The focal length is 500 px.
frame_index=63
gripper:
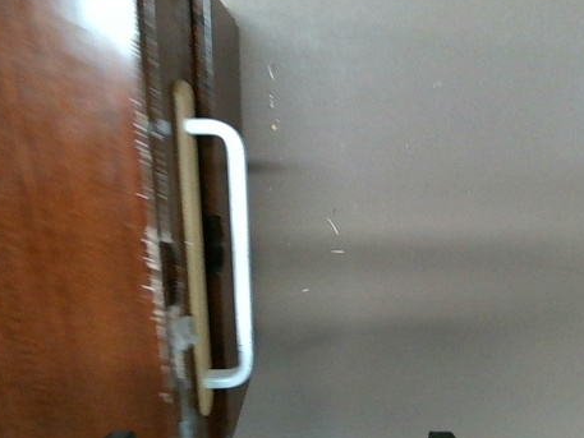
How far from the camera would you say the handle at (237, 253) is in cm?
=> around 29.4cm
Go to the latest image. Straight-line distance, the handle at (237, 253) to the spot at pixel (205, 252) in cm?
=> around 3.5cm
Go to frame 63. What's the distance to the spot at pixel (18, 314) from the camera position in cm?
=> around 25.4cm
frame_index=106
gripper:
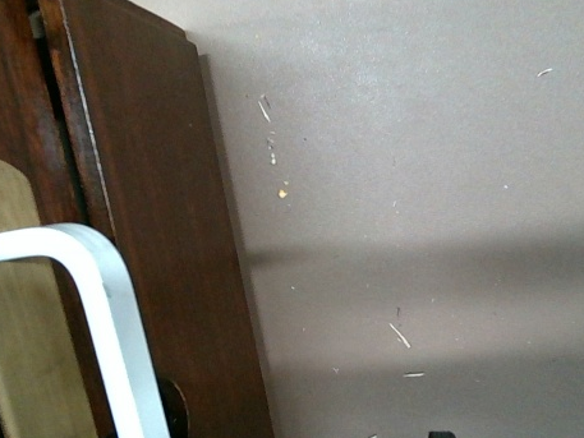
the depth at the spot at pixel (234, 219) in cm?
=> around 28.2cm
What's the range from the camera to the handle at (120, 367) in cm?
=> around 12.9cm
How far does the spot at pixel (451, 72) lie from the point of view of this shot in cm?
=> around 24.3cm
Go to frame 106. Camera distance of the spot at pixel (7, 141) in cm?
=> around 15.0cm
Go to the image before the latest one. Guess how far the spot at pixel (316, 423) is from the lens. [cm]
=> around 48.9cm
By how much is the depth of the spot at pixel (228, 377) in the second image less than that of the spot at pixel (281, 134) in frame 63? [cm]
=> 19.7cm
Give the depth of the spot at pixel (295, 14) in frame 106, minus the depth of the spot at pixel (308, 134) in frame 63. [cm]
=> -17.6cm
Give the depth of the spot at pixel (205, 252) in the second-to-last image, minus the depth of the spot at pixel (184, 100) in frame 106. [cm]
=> 7.4cm
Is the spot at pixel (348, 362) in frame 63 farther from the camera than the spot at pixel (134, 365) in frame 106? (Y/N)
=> Y
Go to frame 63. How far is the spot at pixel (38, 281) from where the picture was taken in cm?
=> around 25.0cm
